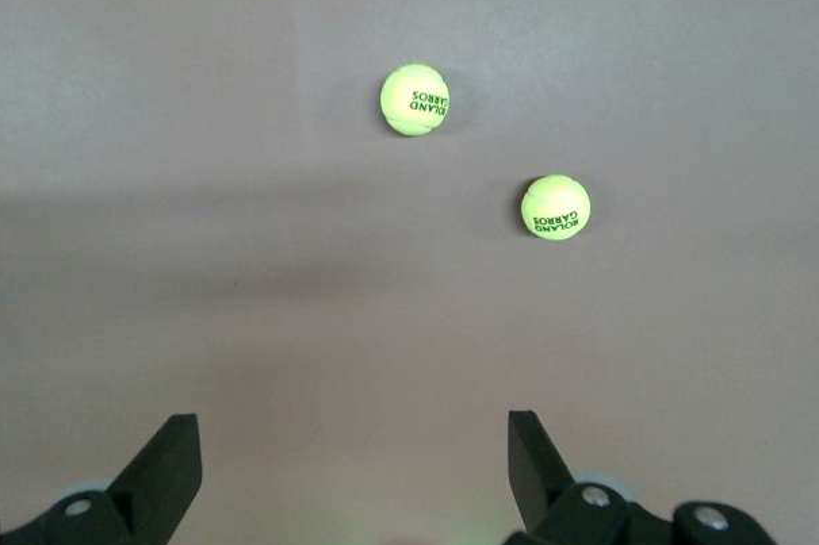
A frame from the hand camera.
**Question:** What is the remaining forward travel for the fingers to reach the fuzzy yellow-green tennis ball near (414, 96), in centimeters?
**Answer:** 34.6 cm

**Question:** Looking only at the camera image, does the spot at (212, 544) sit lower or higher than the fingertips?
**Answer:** Lower

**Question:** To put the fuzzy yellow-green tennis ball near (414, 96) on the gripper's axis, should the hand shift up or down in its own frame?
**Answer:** Up

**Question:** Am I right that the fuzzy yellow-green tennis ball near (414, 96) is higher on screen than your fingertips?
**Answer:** Yes

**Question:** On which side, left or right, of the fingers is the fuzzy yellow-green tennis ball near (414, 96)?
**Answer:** Right

